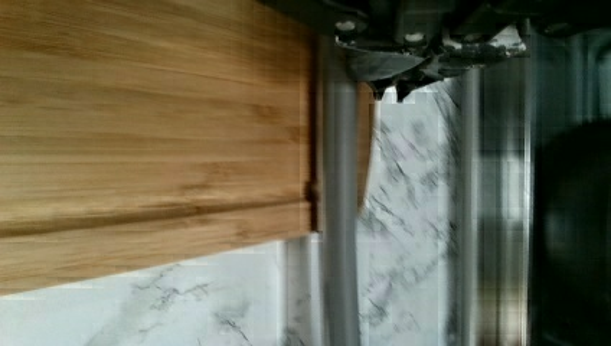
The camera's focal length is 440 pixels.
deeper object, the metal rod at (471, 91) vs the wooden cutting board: metal rod
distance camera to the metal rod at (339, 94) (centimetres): 18.1
